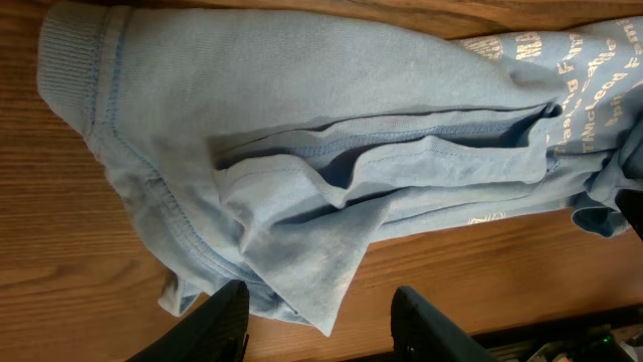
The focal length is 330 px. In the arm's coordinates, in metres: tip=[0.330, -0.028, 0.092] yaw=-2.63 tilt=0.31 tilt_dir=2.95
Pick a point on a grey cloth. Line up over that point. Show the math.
Grey cloth: at (302, 136)
Where the gripper would land: (285, 164)
Gap right in the picture: about 0.011 m
Gap up in the picture: about 0.008 m
Picture right, in the arm's axes = (cos(yaw), sin(yaw)) = (cos(-2.63), sin(-2.63)) = (-0.872, -0.490)
Picture up, in the arm's axes = (-sin(yaw), cos(yaw)) = (0.490, -0.872)
Move = gap right * picture right + gap up * picture up = 0.011 * (-0.872, -0.490) + 0.008 * (0.490, -0.872) = (-0.006, -0.012) m
New position = tip + move = (0.330, -0.028) + (-0.006, -0.012) = (0.324, -0.040) m
Length of the move = sqrt((-0.006)^2 + (-0.012)^2) = 0.013 m
Lined up before the move (within 0.02 m)? 0.013 < 0.02, so yes
